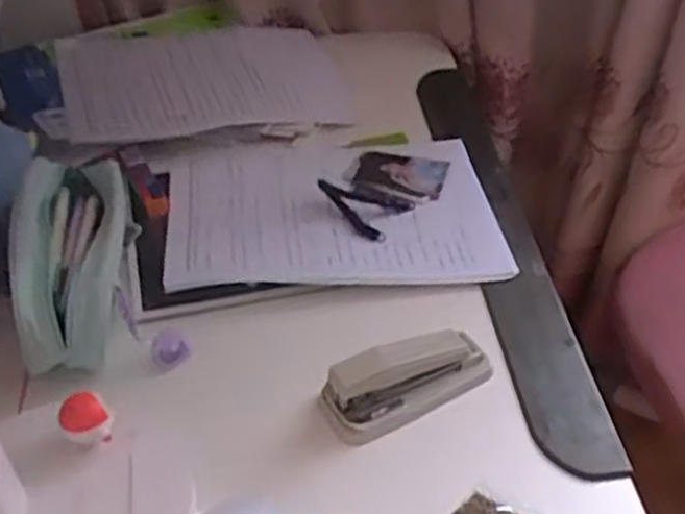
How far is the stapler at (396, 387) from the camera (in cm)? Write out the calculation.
Opposite edges: (325, 416), (477, 344)
Real size ≈ 12.4 cm
Apparent size = √((477 − 325)² + (416 − 344)²) = 168 px
Focal length ≈ 820 px
Distance from the camera = focal length × real size ÷ apparent size = 820 × 12.4 ÷ 168 = 60.5 cm
